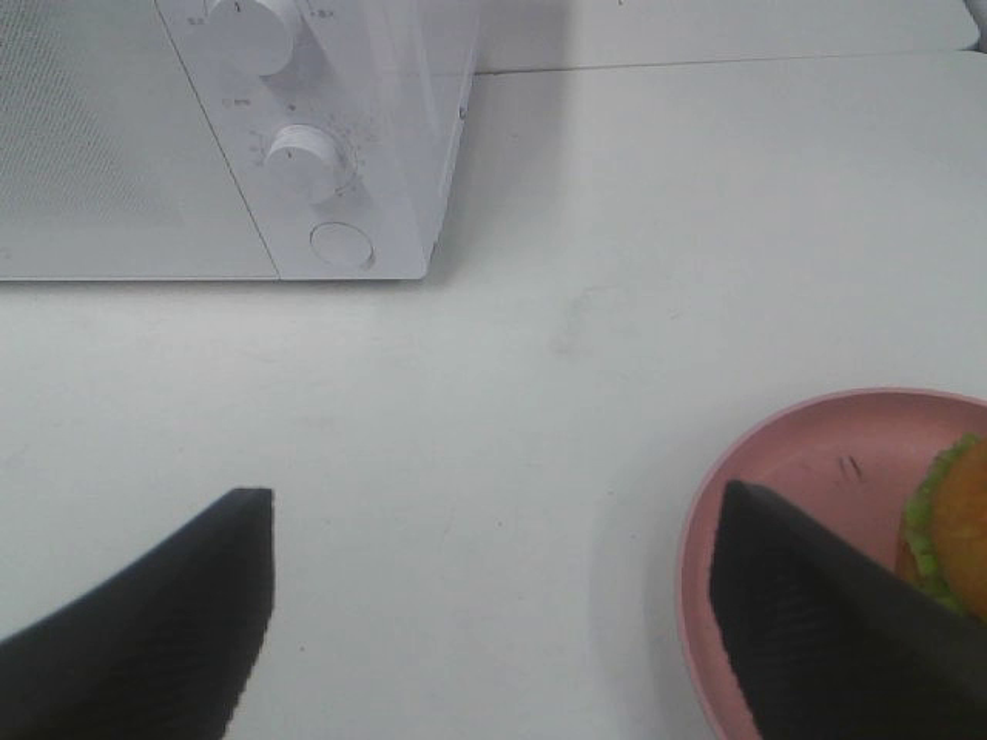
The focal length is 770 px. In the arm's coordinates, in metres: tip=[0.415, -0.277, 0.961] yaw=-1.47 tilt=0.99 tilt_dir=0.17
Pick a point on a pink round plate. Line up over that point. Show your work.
Pink round plate: at (802, 457)
Going straight down, the gripper lands: below the picture
Error right in the picture ≈ 0.127 m
Error up in the picture ≈ 0.120 m
Picture right, in the arm's axes = (cos(yaw), sin(yaw)) = (cos(-1.47), sin(-1.47)) = (0.101, -0.995)
Picture up, in the arm's axes = (-sin(yaw), cos(yaw)) = (0.995, 0.101)
Move = error right * picture right + error up * picture up = 0.127 * (0.101, -0.995) + 0.120 * (0.995, 0.101) = (0.132, -0.114) m
New position = tip + move = (0.415, -0.277) + (0.132, -0.114) = (0.547, -0.391) m
Distance to move = sqrt(0.132^2 + (-0.114)^2) = 0.174 m
Lined up to begin with (within 0.02 m)? 0.174 >= 0.02, so no
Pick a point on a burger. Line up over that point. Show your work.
Burger: at (953, 526)
Going straight down, the gripper lands: below the picture
Error right in the picture ≈ 0.145 m
Error up in the picture ≈ 0.057 m
Picture right, in the arm's axes = (cos(yaw), sin(yaw)) = (cos(-1.47), sin(-1.47)) = (0.101, -0.995)
Picture up, in the arm's axes = (-sin(yaw), cos(yaw)) = (0.995, 0.101)
Move = error right * picture right + error up * picture up = 0.145 * (0.101, -0.995) + 0.057 * (0.995, 0.101) = (0.071, -0.139) m
New position = tip + move = (0.415, -0.277) + (0.071, -0.139) = (0.486, -0.416) m
Distance to move = sqrt(0.071^2 + (-0.139)^2) = 0.156 m
Lined up to begin with (within 0.02 m)? 0.156 >= 0.02, so no
